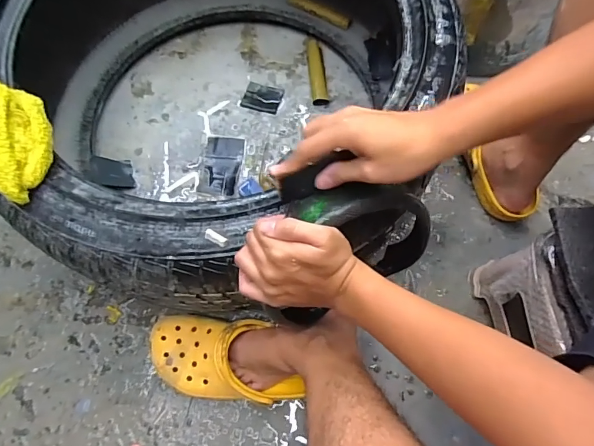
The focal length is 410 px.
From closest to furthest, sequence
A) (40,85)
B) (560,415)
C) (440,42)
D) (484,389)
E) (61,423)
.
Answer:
(560,415) → (484,389) → (440,42) → (61,423) → (40,85)

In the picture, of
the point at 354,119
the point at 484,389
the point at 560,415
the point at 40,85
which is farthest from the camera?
the point at 40,85

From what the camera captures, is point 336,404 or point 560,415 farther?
point 336,404

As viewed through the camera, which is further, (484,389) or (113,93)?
(113,93)

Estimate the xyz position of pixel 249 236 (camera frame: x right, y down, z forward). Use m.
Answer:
(-0.045, 0.013, 0.388)

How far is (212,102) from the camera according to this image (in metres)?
0.784

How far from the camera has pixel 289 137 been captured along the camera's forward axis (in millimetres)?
745

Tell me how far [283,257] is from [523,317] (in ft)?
1.118

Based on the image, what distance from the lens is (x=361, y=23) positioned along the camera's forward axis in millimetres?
796

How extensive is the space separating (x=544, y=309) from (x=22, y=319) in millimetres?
736

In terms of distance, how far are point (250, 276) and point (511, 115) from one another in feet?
0.840

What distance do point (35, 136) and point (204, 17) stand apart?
0.514 metres

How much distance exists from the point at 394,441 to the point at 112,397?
0.453m

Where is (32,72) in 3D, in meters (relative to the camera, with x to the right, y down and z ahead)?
(-0.489, -0.277, 0.748)

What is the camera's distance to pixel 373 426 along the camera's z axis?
33.1 cm

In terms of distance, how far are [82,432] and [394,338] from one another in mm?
504

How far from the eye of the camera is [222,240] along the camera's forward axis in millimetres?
411

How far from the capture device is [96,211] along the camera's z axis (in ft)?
1.410

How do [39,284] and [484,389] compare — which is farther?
[39,284]

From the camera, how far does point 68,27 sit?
765 mm

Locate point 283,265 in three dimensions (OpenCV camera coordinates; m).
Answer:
(-0.012, 0.037, 0.355)

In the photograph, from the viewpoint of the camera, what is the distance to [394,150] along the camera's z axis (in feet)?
1.087

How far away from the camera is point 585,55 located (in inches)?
10.91
